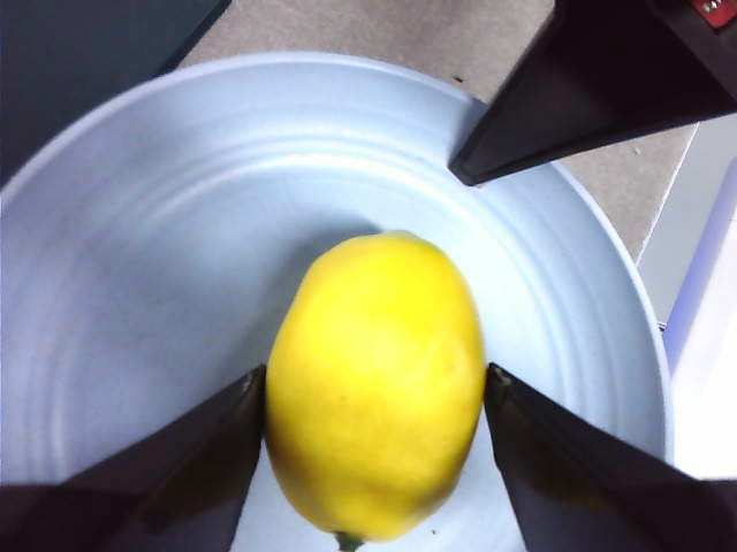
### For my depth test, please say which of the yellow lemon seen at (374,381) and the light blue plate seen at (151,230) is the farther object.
light blue plate

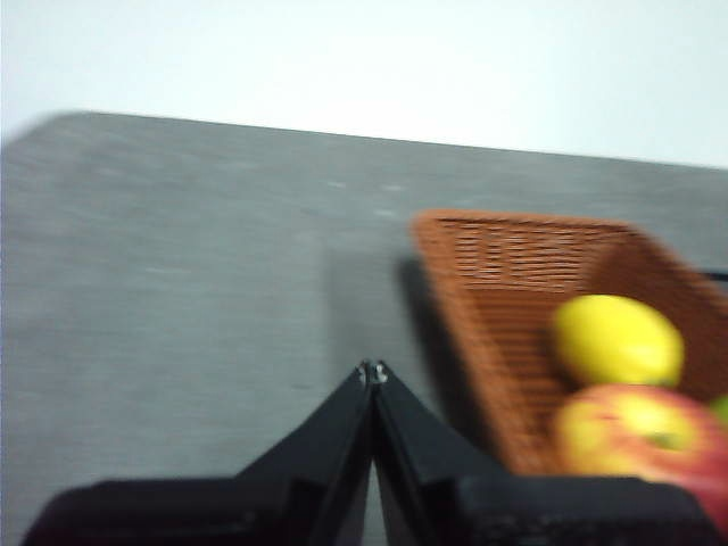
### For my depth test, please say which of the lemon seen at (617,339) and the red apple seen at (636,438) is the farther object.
lemon

